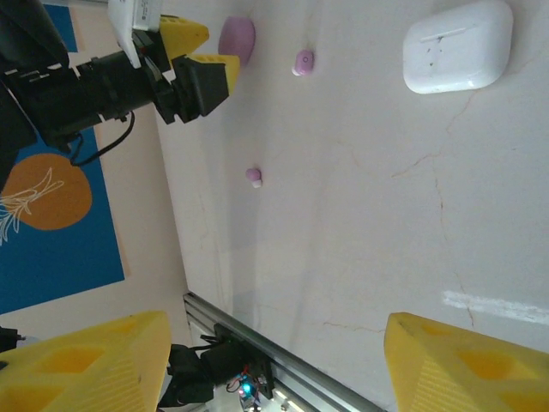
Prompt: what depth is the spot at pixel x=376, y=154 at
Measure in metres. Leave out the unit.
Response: 0.268

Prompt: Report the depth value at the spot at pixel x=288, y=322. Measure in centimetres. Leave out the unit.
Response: 43.5

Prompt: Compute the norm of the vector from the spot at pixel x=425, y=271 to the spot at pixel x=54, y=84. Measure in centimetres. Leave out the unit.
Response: 35.8

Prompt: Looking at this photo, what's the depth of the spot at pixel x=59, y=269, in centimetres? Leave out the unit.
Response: 71.2

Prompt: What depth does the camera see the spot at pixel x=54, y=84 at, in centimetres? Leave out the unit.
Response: 30.7

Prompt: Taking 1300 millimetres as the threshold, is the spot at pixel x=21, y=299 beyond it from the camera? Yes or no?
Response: No

